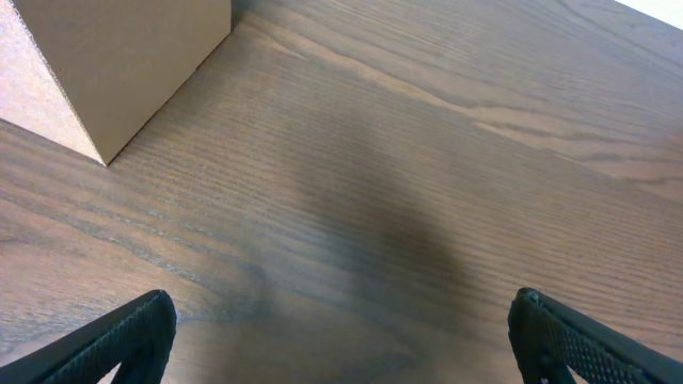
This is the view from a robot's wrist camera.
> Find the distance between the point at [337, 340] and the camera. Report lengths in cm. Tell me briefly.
I'd estimate 17.0 cm.
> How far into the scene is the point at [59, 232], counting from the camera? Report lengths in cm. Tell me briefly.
Roughly 16.1 cm.
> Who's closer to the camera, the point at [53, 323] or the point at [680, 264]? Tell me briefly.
That's the point at [53, 323].
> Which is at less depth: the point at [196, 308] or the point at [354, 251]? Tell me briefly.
Should be the point at [196, 308].
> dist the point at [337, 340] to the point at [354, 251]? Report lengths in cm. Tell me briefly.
The distance is about 4.8 cm.
